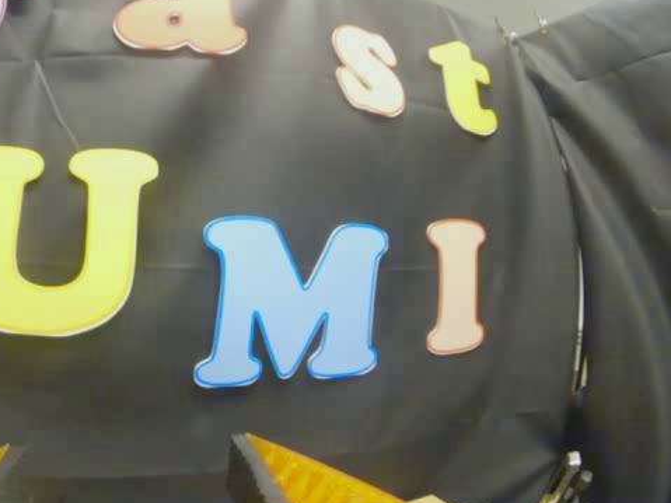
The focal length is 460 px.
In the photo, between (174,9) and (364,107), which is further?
(364,107)

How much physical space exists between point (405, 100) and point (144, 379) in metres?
0.838

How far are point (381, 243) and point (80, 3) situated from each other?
0.776m

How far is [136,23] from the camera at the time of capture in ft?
2.242

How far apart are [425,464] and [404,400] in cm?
22.1

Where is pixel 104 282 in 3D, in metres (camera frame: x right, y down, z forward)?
(-0.336, 0.054, 0.592)

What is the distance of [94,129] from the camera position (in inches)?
24.56

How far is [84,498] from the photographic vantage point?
47.2cm

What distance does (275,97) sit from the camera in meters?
0.799

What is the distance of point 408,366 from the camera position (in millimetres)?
895

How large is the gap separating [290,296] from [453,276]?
404 millimetres

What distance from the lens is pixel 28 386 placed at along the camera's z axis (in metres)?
0.520

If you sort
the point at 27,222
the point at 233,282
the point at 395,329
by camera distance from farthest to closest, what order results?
the point at 395,329
the point at 233,282
the point at 27,222

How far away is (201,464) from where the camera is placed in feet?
2.166

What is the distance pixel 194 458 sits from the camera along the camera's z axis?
0.654 meters

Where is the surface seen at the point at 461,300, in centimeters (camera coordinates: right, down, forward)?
(29.5, 11.7, 98.4)

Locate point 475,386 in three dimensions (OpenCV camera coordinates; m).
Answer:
(0.369, 0.340, 1.006)

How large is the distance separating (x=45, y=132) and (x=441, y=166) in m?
0.820

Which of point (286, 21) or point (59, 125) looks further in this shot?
point (286, 21)

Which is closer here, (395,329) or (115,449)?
(115,449)

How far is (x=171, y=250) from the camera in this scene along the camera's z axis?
0.666 m

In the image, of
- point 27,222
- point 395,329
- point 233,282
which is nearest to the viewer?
point 27,222

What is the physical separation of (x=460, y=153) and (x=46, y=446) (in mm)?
1080
